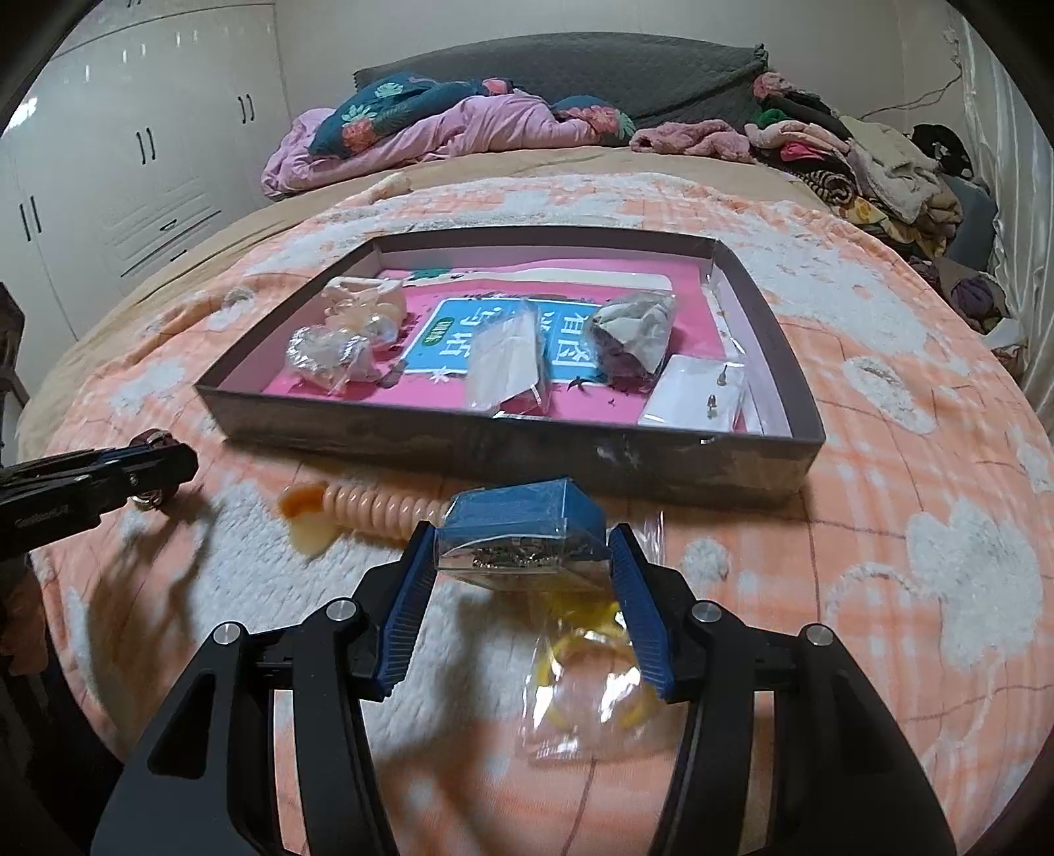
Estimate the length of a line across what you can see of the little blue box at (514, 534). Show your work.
Actual span: about 4.8 cm
Endpoints: (436, 534), (607, 535)
Apparent span = sqrt((607 - 436)^2 + (535 - 534)^2) = 171 px
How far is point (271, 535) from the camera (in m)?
0.155
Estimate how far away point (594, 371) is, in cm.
20.5
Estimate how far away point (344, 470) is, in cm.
17.3
